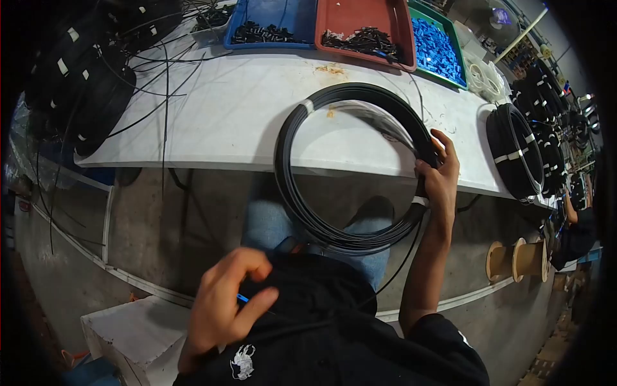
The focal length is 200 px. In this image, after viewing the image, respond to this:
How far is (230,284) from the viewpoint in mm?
173

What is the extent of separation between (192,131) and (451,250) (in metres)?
1.486

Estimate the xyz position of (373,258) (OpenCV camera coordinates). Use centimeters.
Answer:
(16.5, 15.6, 45.1)

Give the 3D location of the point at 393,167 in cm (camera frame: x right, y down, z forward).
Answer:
(15.9, -5.0, 33.8)

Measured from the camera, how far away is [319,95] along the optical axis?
0.965 feet

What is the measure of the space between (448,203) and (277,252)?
364mm

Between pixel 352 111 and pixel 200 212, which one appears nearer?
pixel 352 111

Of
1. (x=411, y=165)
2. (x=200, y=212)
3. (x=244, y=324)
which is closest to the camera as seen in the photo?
(x=244, y=324)

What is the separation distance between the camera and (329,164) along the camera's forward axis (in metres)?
0.334

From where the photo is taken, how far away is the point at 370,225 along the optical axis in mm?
539

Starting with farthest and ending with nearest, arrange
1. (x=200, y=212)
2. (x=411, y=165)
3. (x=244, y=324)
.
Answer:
(x=200, y=212), (x=411, y=165), (x=244, y=324)

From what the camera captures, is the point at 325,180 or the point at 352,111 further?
the point at 325,180

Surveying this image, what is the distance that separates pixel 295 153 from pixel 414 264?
29.6 cm

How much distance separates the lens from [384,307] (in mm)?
902

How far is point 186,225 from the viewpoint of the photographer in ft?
3.221

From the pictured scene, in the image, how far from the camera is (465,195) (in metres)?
1.120

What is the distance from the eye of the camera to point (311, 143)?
33.9 cm

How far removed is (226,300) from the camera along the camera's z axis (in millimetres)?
166

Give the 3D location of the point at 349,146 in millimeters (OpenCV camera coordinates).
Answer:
(76, -87, 342)

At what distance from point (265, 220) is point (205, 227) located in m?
0.664

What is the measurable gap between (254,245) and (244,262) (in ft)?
0.889

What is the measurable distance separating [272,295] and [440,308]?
4.152 feet
